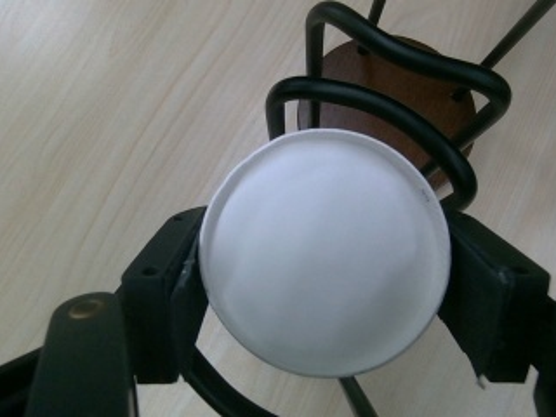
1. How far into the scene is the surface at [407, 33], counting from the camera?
about 0.248 meters
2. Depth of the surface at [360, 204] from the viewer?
about 0.080 meters
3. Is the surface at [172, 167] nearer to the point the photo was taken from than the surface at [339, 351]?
no
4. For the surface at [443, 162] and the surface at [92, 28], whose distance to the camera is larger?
the surface at [92, 28]
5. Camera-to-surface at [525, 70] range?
about 0.239 meters
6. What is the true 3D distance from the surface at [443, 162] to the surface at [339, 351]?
about 0.058 meters
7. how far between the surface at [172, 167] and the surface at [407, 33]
about 0.176 meters
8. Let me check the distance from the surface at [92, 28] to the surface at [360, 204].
about 0.259 meters
